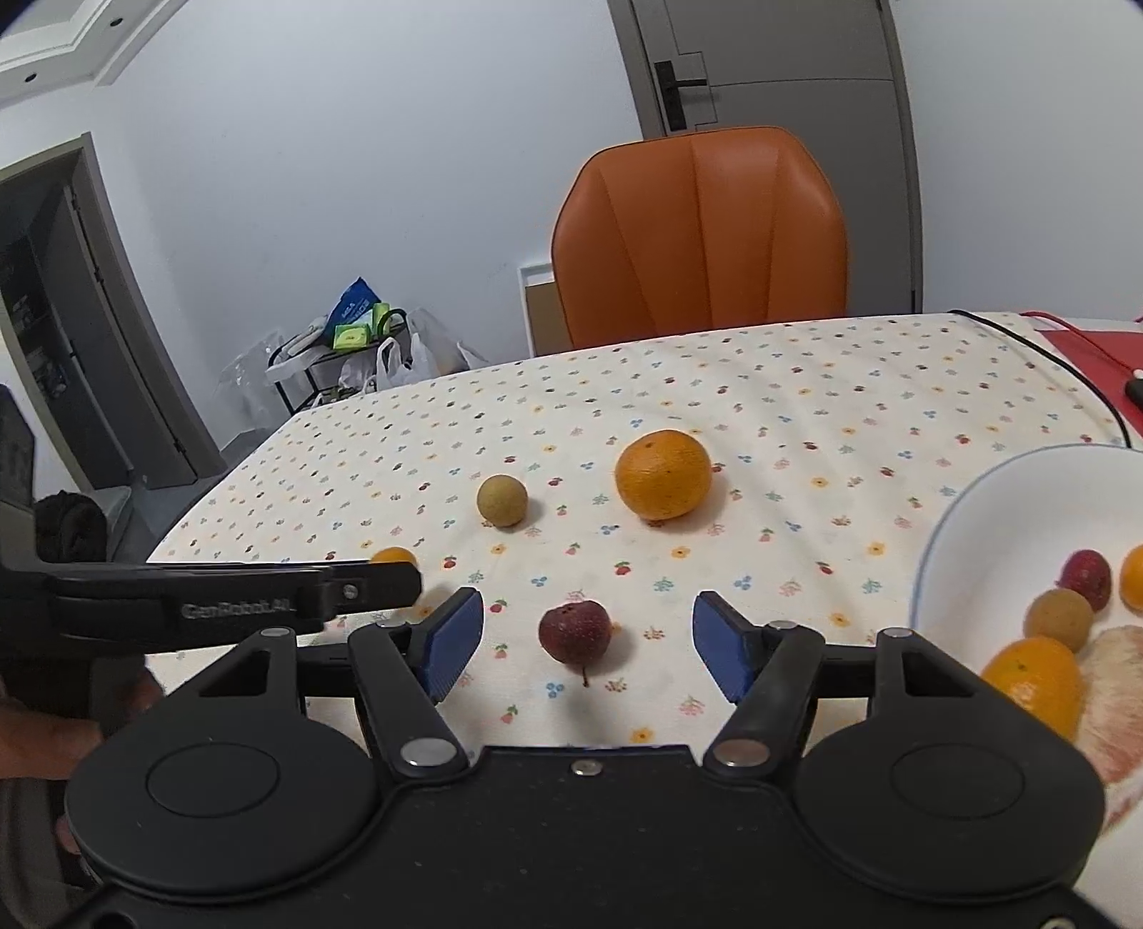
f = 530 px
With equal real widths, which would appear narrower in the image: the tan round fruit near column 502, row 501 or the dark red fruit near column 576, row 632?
the tan round fruit

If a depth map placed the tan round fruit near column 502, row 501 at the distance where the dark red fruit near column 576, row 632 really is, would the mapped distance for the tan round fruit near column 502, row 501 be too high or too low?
too low

